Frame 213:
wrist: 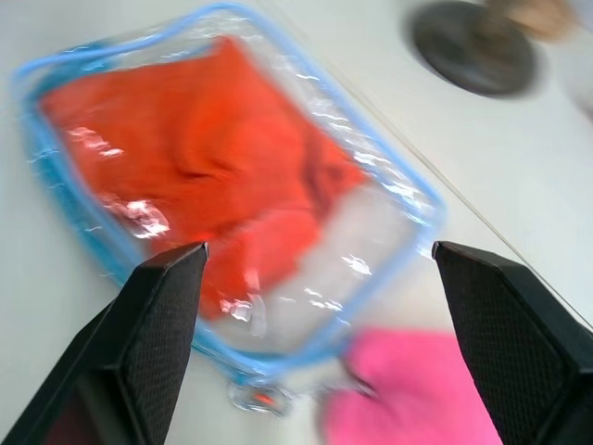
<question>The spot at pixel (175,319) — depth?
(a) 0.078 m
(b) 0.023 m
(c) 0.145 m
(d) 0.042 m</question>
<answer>a</answer>
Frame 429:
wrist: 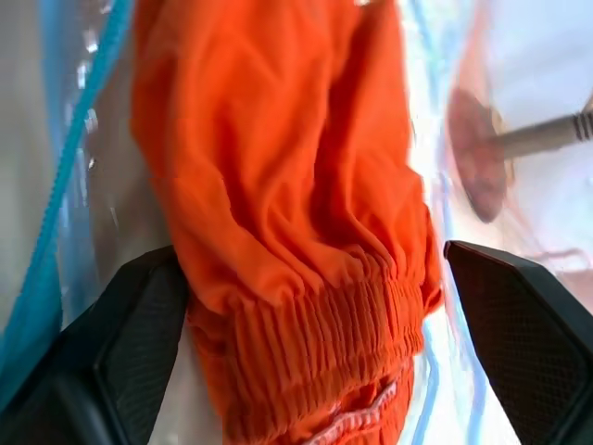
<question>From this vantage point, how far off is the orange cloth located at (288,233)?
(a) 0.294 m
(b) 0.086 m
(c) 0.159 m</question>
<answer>b</answer>
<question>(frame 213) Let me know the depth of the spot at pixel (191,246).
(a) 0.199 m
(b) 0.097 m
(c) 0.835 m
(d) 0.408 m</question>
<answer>b</answer>
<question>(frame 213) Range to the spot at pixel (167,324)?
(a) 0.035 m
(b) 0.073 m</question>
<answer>b</answer>
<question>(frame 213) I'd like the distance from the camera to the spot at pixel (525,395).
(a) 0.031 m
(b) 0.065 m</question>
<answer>b</answer>
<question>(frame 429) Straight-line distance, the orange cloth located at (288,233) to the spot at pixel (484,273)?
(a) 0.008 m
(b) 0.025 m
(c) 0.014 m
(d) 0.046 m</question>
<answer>d</answer>
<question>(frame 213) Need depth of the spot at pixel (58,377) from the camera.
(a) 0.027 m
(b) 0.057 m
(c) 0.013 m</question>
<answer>b</answer>
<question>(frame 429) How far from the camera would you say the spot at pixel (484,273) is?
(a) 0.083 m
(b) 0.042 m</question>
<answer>a</answer>
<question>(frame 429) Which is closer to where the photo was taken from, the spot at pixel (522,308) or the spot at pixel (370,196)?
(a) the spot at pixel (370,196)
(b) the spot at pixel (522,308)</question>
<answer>b</answer>
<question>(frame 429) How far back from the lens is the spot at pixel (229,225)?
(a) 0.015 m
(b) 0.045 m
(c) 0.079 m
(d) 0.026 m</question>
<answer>c</answer>
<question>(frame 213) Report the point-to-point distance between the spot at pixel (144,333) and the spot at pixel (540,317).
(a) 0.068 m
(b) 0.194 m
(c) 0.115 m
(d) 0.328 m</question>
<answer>a</answer>
